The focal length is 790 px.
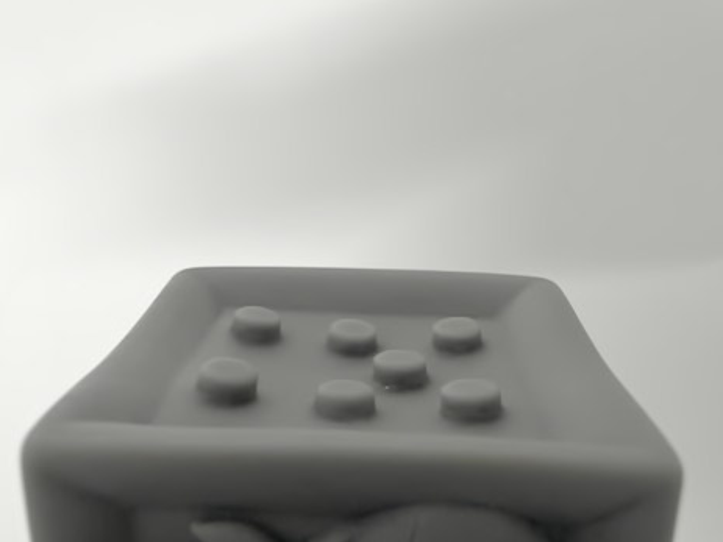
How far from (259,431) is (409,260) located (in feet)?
0.499

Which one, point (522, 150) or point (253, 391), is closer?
point (253, 391)

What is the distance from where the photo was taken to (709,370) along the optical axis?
0.747 feet

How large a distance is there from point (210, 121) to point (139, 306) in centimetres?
5.7

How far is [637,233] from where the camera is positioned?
0.217m

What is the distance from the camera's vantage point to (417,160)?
21.3 cm

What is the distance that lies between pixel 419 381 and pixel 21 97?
0.555 feet

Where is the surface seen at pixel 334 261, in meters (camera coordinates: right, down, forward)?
(-0.007, -0.003, 0.221)

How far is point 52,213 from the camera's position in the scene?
0.720ft

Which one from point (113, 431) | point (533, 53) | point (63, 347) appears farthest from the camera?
point (63, 347)

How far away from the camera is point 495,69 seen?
0.678 feet

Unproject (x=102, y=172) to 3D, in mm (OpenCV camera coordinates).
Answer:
(-70, -26, 216)

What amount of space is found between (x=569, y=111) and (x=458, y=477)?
0.523 ft

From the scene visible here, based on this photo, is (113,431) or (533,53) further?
(533,53)

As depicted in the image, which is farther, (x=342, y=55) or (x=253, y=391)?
(x=342, y=55)

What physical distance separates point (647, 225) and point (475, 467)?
0.166 m

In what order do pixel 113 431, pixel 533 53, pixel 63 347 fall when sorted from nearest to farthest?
pixel 113 431
pixel 533 53
pixel 63 347

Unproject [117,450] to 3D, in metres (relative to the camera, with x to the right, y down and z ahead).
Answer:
(-0.021, 0.016, 0.069)

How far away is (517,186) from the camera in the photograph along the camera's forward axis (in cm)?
21.5

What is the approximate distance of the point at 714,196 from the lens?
0.214m

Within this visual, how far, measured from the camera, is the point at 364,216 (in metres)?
0.217

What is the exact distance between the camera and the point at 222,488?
7.0 cm
